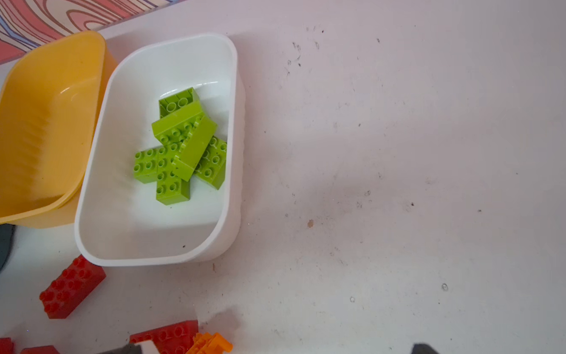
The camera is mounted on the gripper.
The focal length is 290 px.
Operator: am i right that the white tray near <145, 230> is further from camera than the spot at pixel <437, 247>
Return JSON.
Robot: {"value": true}
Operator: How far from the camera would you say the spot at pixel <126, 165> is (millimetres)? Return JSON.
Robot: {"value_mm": 339}
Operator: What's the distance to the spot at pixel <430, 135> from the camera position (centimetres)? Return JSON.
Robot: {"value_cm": 30.0}
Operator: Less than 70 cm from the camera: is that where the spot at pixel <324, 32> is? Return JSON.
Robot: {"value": true}
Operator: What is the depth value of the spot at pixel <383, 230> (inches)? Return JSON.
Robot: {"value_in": 10.7}
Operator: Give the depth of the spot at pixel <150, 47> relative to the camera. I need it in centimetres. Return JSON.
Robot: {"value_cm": 34.5}
